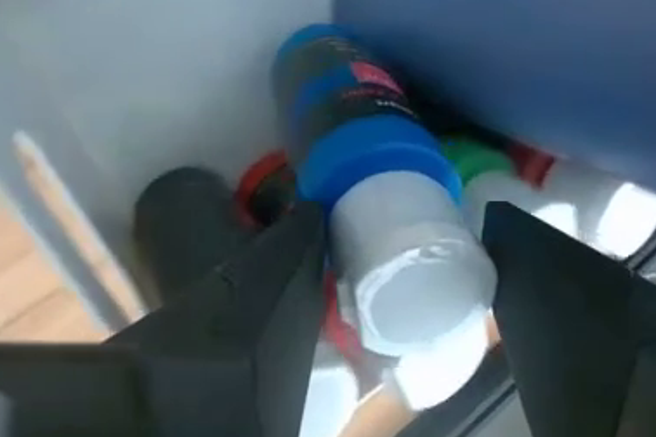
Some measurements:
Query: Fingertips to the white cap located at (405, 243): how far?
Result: 0.8 inches.
